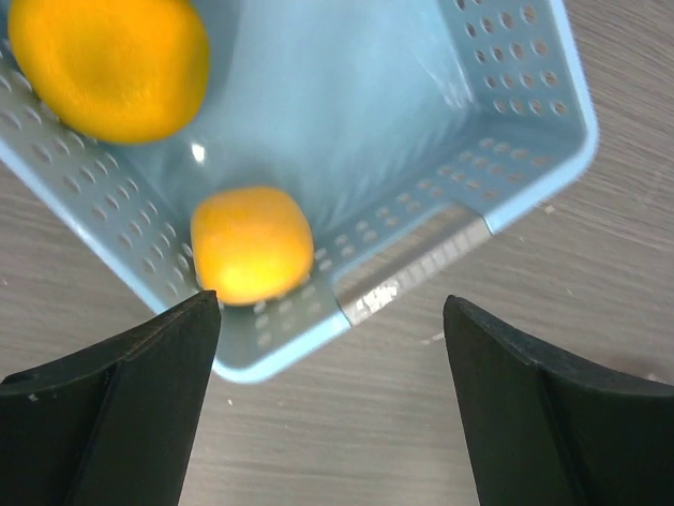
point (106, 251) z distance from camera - 0.165 m
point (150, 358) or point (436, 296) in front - Point (150, 358)
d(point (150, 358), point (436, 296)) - 0.240 m
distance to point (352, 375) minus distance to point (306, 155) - 0.067 m
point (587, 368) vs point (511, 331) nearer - Point (587, 368)
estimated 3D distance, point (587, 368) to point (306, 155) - 0.196 m
